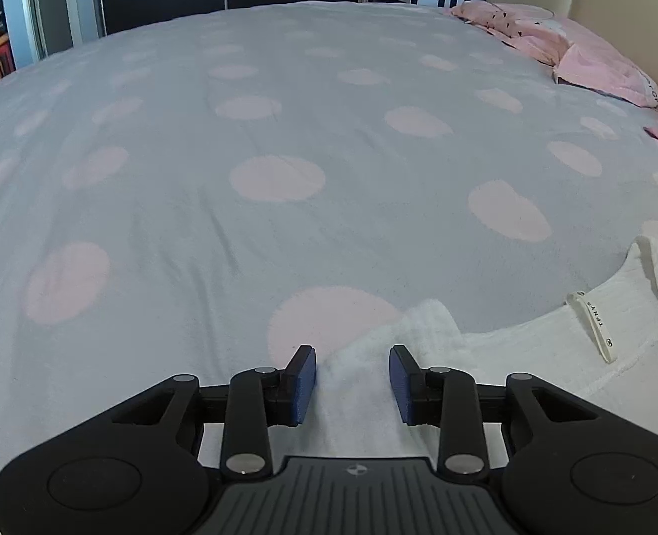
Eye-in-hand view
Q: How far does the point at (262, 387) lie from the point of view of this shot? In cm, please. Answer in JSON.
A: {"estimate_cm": 9.5}
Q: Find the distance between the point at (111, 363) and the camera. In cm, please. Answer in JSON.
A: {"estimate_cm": 15.8}
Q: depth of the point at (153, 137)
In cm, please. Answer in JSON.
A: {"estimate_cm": 31.2}
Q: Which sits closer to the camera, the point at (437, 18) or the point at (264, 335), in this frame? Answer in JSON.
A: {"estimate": "point at (264, 335)"}
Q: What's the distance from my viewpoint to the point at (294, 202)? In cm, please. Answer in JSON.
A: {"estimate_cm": 24.6}
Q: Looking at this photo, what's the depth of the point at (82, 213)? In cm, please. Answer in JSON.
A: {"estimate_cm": 23.6}
